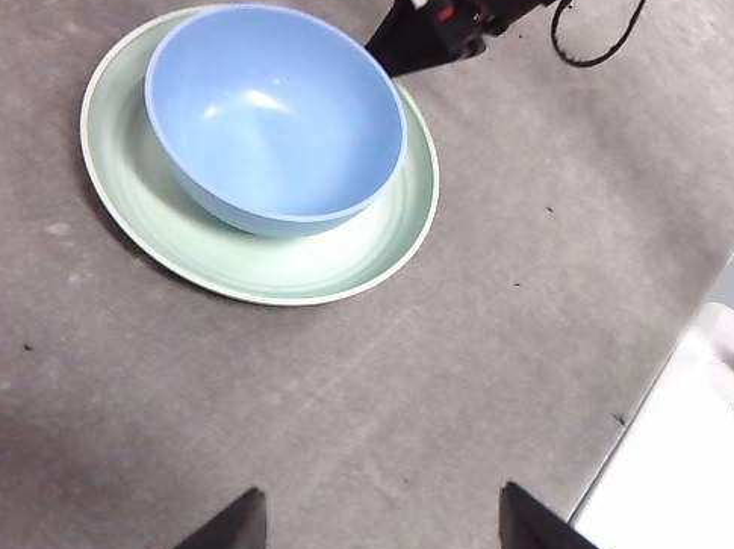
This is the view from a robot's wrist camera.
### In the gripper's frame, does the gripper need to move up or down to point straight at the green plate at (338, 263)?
down

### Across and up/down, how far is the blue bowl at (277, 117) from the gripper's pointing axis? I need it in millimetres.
left 67mm, up 52mm

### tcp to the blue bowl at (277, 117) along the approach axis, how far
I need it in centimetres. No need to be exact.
34cm

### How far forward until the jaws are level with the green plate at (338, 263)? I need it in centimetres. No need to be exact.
29cm

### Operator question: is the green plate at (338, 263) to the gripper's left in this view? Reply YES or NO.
YES

